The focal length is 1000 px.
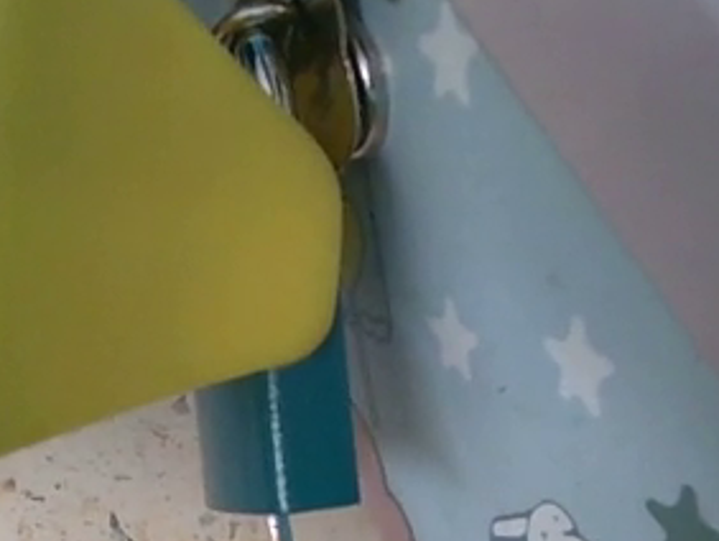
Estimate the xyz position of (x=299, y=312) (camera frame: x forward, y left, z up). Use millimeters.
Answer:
(71, 4, -3)

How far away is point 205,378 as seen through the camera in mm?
63

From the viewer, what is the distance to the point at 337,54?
79 millimetres

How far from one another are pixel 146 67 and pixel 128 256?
1.1 cm

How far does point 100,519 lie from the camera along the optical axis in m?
0.15

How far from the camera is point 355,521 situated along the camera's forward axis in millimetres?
151

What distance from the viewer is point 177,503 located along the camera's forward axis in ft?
0.50

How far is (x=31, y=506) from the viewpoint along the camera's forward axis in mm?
153

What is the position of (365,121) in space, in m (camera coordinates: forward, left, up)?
(0.080, 0.000, 0.011)

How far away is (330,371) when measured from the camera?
7.6 cm

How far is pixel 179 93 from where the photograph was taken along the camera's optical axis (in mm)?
60

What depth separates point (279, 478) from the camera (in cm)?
7.2

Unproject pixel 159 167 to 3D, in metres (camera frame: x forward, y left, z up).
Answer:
(0.059, 0.012, 0.006)

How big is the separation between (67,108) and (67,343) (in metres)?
0.01

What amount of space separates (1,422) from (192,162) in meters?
0.02
